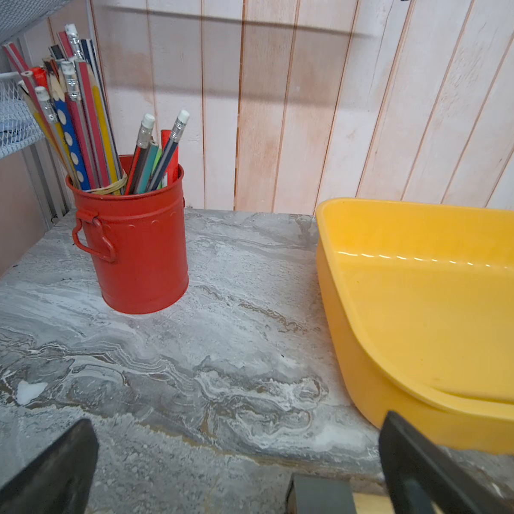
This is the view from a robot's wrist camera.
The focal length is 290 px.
The cup would vanish from the frame earliest under a pan in which direction, right or left? Answer in JSON. -> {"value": "right"}
If horizontal pixel positions are counted from the image's left edge, is the cup's value larger or smaller than the gripper's? Answer in JSON. -> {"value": "smaller"}
